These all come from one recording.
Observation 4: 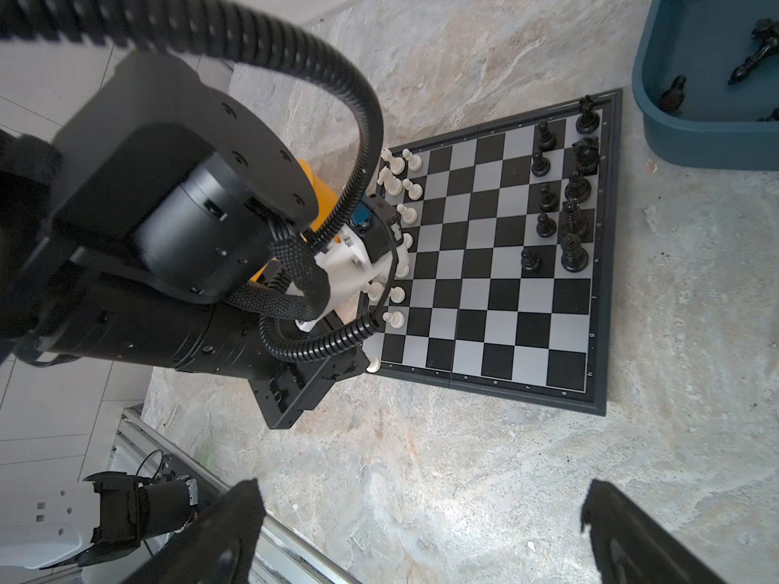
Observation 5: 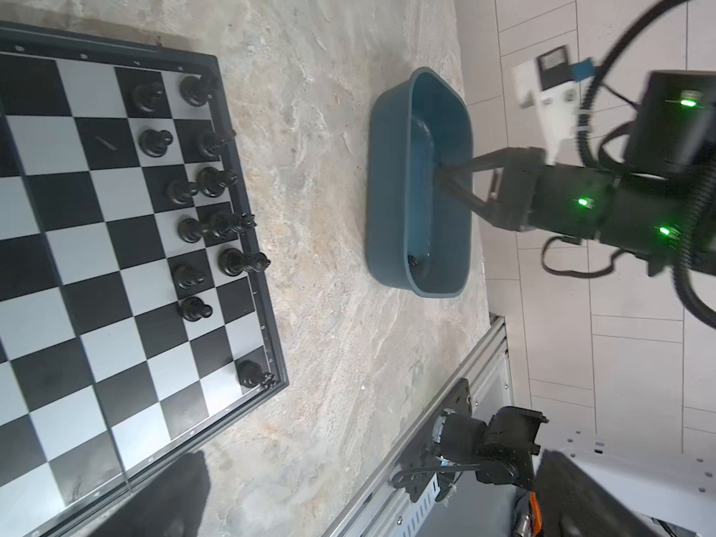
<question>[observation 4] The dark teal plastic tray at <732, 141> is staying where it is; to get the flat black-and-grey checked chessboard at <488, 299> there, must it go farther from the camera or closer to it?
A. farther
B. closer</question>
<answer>B</answer>
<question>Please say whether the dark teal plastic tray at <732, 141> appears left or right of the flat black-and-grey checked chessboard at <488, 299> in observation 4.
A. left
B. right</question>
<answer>B</answer>
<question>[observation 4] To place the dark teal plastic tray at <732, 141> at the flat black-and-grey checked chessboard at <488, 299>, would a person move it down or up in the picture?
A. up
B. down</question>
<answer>B</answer>
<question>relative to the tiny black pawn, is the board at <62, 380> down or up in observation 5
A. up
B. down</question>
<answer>B</answer>
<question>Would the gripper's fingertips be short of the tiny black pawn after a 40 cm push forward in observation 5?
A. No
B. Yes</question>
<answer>A</answer>
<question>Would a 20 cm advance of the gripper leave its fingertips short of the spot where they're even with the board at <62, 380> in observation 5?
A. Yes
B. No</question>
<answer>B</answer>
